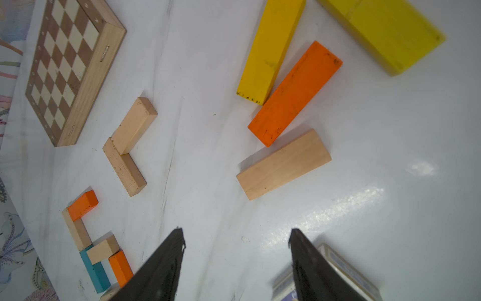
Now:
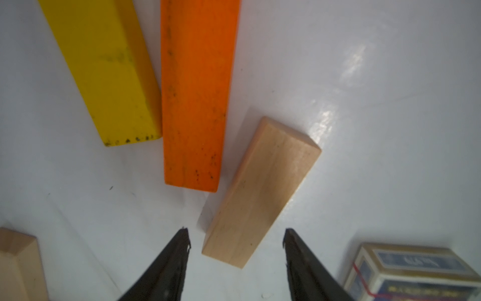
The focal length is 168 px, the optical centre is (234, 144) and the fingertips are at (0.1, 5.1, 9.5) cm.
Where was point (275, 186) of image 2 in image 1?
[298, 163]
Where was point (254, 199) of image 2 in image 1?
[283, 162]
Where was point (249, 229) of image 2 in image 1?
[270, 178]
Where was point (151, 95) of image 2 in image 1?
[271, 86]
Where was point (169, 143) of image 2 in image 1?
[264, 110]
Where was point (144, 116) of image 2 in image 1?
[263, 92]
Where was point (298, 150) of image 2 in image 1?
[320, 151]
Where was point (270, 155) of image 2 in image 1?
[305, 145]
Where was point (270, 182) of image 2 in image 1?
[297, 159]
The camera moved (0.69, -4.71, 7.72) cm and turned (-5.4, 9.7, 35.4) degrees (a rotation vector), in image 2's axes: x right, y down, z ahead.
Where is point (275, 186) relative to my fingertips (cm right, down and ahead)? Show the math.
Match in image 1: (298, 163)
Lens distortion: small
Without the rotation = (298, 163) rotated by (5.4, -9.7, -35.4) degrees = (264, 117)
Disparity in y = 117 - 186 = -69 px
Pixels from centre = 117 - 144 = -27 px
Depth = (focal length * move down - pixels from centre * move ahead) / disparity = (168 * (-4.71) - (-27) * 7.72) / (-69) = (-791.28 - (-208.44)) / (-69) = -582.84 / (-69) = 8.4 cm
Right of the camera = (x - centre x) * depth / focal length = (275 - 234) * 8.4 / 168 = 2.1 cm
Down from the camera = (y - centre y) * depth / focal length = (186 - 144) * 8.4 / 168 = 2.1 cm
Offset = (right, down, depth) - fingertips = (2.1, 2.1, 8.4) - (0.1, 5.1, 9.5) = (2.0, -3.0, -1.1) cm
Between the fingers? no
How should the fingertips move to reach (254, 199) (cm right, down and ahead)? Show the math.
Match in image 1: (283, 162)
Lens distortion: small
Without the rotation = (283, 162) rotated by (5.4, -9.7, -35.4) degrees = (252, 124)
Disparity in y = 124 - 199 = -75 px
Pixels from centre = 124 - 144 = -20 px
Depth = (focal length * move down - pixels from centre * move ahead) / disparity = (168 * (-4.71) - (-20) * 7.72) / (-75) = (-791.28 - (-154.4)) / (-75) = -636.88 / (-75) = 8.5 cm
Right of the camera: about 1.0 cm
Down from the camera: about 2.6 cm
Offset = (right, down, depth) - fingertips = (1.0, 2.6, 8.5) - (0.1, 5.1, 9.5) = (0.9, -2.5, -1.0) cm
Between the fingers? no
